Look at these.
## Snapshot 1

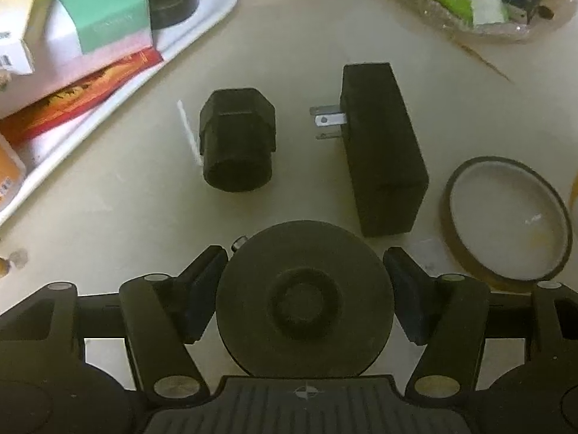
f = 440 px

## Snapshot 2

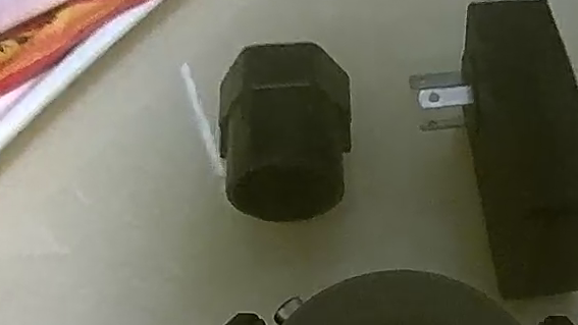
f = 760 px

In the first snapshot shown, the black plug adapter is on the right.
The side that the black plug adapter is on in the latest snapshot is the right.
